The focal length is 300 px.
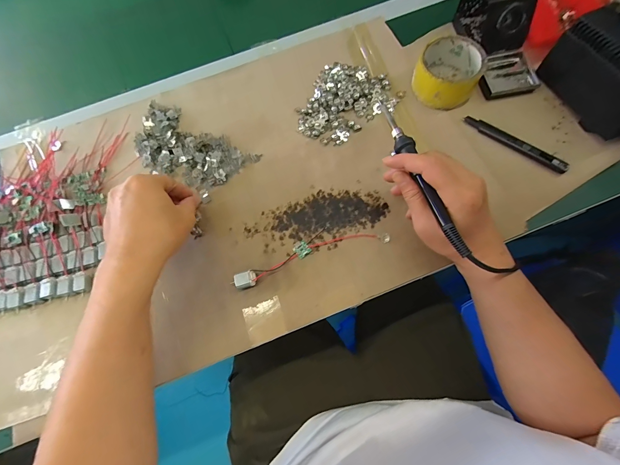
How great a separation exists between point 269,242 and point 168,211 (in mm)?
125

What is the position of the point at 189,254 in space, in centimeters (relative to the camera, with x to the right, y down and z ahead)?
(-15.3, 2.8, 38.2)

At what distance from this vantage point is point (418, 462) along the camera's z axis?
0.996 feet

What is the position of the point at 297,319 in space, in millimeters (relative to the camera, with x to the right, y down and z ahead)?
(-15, 102, 355)

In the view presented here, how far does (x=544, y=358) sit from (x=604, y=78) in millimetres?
338

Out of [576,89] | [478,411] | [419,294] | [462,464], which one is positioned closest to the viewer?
[462,464]

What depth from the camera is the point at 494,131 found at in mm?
409

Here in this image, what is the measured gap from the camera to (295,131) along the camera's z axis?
1.406 feet

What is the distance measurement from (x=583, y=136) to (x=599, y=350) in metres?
0.43

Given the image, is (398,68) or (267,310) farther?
(398,68)

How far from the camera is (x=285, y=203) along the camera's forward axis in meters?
0.40

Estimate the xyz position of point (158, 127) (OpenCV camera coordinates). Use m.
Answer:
(-0.221, -0.153, 0.437)

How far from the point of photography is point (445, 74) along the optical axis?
44.5 centimetres

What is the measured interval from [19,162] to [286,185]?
1.299 feet

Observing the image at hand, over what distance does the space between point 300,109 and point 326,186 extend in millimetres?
131

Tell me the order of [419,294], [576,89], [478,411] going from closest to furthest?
[478,411]
[576,89]
[419,294]

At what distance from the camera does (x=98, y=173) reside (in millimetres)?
426

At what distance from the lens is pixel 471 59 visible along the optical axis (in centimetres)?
41.3

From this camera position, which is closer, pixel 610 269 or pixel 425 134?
pixel 425 134

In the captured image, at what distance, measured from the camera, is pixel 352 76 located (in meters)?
0.44

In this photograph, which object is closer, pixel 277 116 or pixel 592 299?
pixel 277 116

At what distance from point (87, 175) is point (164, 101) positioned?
0.508 ft

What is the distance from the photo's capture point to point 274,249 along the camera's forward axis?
38.1 cm
